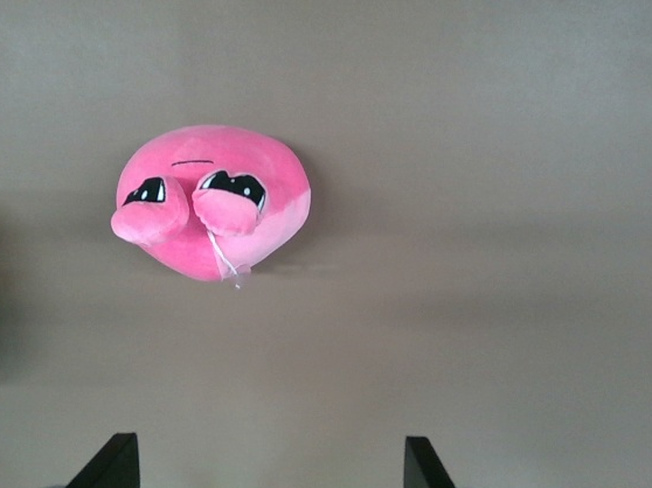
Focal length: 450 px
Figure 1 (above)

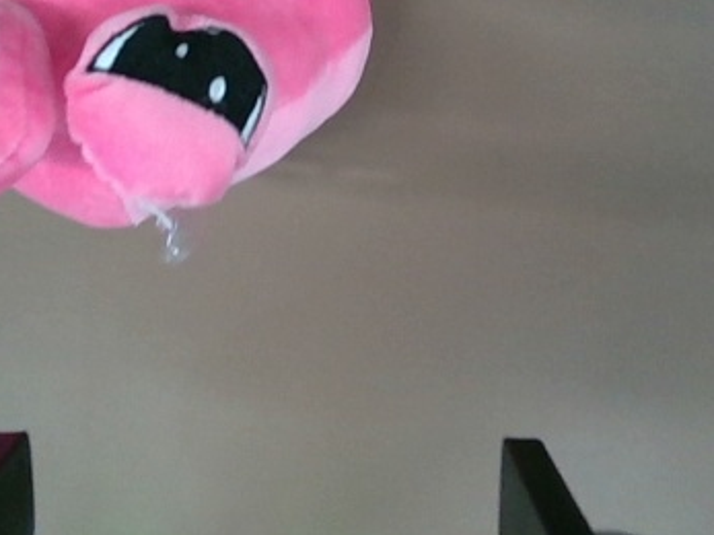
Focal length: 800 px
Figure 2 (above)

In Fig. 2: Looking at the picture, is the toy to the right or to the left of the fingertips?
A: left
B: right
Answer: A: left
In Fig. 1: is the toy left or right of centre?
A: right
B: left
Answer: B: left
